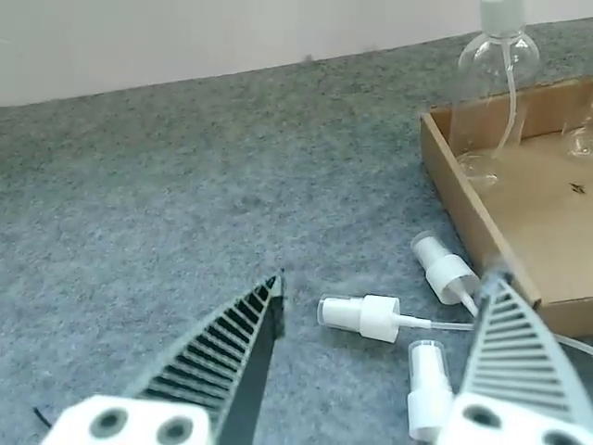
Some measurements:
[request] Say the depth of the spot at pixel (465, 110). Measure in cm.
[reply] Estimated at 25 centimetres.
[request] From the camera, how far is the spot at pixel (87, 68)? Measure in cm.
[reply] 46 centimetres, roughly.
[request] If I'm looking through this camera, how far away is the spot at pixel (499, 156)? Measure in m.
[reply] It's 0.29 metres away.
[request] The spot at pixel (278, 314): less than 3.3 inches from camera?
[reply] No.
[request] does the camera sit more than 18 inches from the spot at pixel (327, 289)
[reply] No.
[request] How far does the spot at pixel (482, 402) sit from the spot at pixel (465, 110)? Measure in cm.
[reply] Around 22 centimetres.
